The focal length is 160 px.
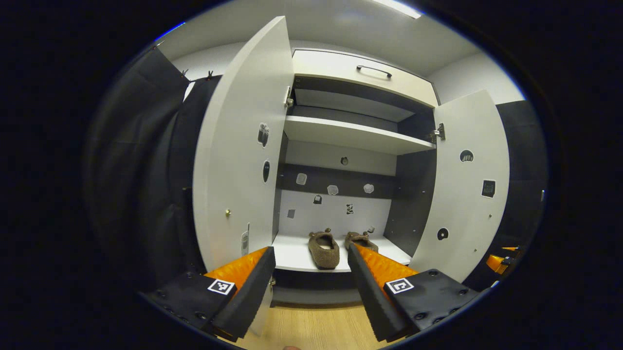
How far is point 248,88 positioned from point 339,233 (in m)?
0.687

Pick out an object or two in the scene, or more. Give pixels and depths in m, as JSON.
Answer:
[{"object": "shoe cabinet", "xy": [355, 133], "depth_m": 0.426}, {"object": "bottom shelf", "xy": [291, 254], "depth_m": 0.441}]

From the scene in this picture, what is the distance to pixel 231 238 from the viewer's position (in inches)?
5.49

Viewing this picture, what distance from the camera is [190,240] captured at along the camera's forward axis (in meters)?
0.688

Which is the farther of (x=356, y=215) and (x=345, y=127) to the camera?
(x=356, y=215)

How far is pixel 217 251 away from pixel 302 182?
53.4 cm

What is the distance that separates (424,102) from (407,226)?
20.77 inches

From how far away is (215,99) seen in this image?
0.094 m

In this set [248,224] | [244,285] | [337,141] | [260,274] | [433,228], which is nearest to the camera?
[244,285]

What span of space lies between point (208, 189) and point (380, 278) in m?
0.144

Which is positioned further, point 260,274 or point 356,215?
point 356,215

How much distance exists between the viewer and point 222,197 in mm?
124

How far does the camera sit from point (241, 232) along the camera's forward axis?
0.170 m

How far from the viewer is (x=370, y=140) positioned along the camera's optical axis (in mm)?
478

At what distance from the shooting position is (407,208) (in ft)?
1.675

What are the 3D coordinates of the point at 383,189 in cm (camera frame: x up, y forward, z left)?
(-6.6, 64.4, -32.9)

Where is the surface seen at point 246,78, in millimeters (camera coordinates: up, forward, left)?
(114, 119, 66)

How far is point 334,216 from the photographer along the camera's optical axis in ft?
2.126
